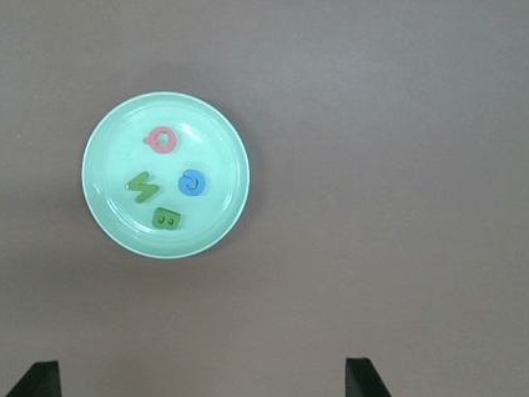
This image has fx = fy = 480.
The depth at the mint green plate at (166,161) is 23.3 inches.
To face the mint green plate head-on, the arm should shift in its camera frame up.
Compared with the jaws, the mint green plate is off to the left.
